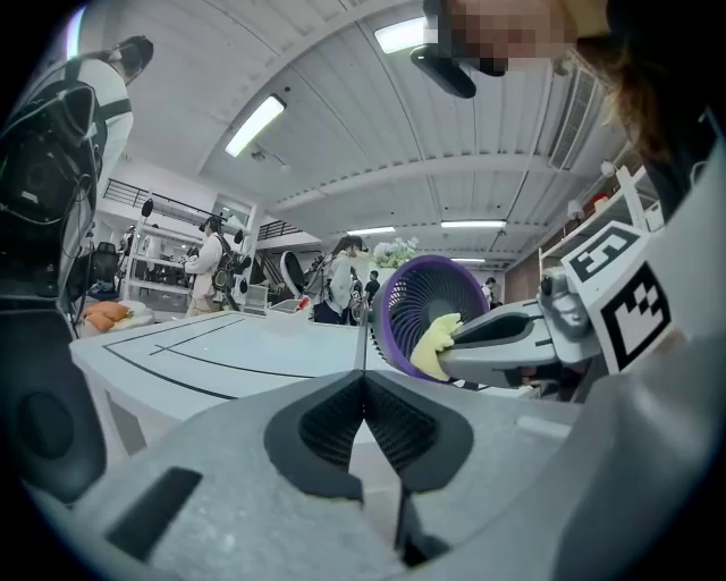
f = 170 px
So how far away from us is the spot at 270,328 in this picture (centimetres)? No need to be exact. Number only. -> 43
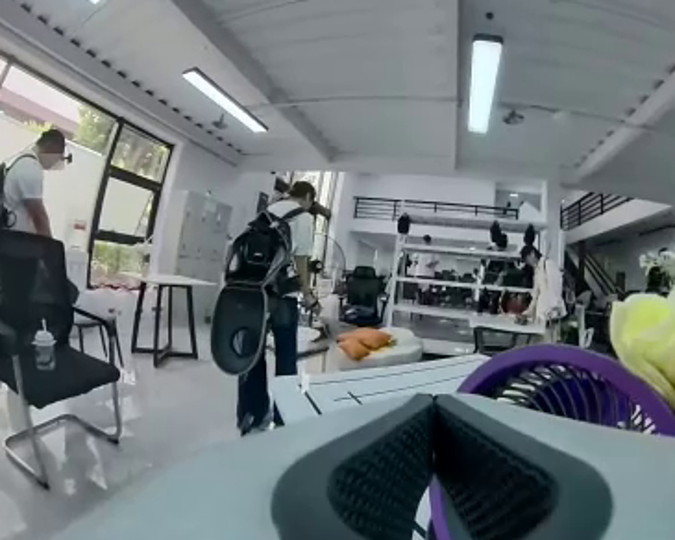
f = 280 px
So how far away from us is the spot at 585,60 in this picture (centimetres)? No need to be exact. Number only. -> 123
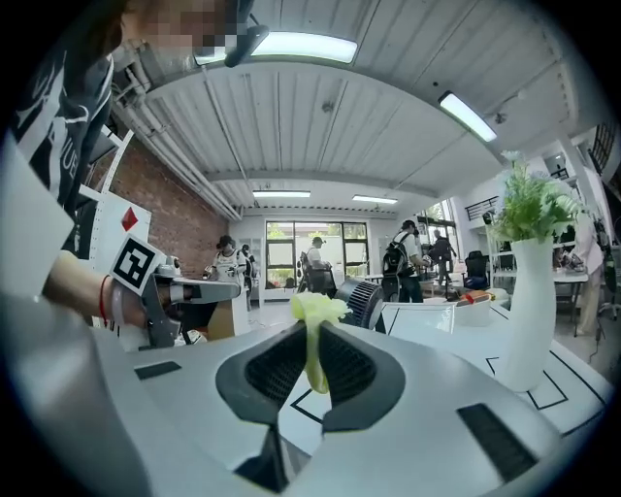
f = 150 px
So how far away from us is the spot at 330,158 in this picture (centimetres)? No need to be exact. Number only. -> 231
